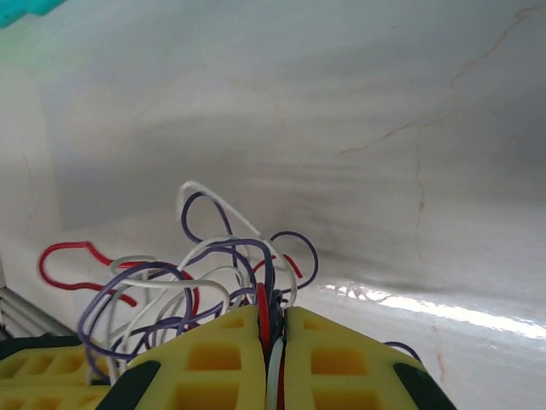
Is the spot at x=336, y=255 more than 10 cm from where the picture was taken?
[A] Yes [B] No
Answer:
[A]
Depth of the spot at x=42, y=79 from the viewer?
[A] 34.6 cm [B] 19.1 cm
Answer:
[A]
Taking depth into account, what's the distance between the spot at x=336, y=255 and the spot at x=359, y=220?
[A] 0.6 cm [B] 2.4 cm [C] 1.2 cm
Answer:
[B]
